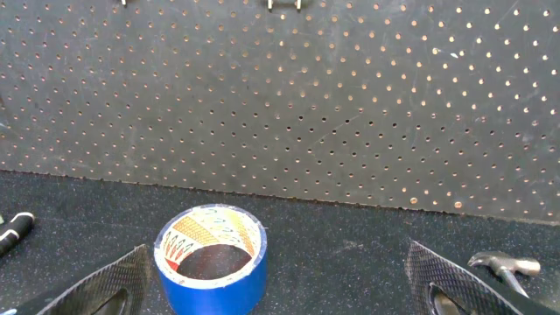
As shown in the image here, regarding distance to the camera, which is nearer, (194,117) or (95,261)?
(95,261)

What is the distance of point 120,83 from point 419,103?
33.3cm

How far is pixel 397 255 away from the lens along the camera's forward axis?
0.935 ft

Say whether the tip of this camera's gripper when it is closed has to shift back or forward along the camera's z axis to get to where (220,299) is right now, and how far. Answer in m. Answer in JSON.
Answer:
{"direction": "forward", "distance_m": 0.106}

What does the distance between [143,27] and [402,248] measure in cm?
35.8

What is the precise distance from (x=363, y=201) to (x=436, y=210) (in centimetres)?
8.5

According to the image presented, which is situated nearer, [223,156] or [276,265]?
[276,265]

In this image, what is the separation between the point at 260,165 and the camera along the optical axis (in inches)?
13.64

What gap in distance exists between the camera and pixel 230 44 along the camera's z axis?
299 millimetres

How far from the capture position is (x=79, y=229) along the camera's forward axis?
1.009 feet

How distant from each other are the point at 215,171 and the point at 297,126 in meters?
0.118

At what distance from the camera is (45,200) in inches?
13.68

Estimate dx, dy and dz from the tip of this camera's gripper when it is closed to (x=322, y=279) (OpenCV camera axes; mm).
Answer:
(40, 78, 161)

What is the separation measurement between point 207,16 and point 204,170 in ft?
0.573

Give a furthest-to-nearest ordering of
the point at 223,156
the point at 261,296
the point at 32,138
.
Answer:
the point at 32,138 > the point at 223,156 > the point at 261,296

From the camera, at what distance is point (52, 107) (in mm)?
353

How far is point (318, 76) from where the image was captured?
0.980 feet

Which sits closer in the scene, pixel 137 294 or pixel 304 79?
pixel 137 294

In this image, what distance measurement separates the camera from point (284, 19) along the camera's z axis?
0.283 metres

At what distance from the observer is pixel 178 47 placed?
0.307 meters

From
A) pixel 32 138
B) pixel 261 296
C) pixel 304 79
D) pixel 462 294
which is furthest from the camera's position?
pixel 32 138

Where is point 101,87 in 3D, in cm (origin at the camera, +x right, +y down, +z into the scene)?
(-20.8, -8.6, 33.6)

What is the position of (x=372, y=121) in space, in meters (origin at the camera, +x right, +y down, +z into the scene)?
(0.101, -0.042, 0.309)

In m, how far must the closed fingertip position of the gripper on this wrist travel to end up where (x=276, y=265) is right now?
0.187

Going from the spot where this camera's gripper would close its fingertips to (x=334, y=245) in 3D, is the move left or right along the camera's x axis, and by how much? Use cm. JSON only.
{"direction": "right", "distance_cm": 5.8}

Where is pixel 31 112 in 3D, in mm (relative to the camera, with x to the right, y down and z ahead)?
(-312, -61, 360)

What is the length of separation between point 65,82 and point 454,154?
0.456 m
